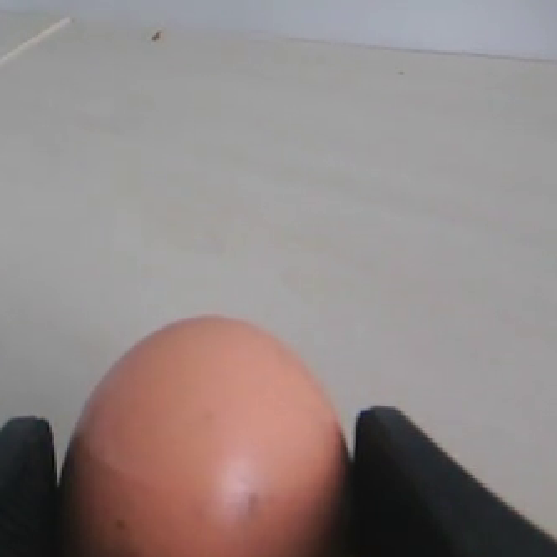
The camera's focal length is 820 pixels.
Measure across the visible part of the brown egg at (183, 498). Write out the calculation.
Actual size ~ 3.7 cm
Edges: (61, 498), (347, 498)
Apparent size = 347 - 61 = 286 px
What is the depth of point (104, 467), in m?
0.10
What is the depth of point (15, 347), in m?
0.31
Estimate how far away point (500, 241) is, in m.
0.26
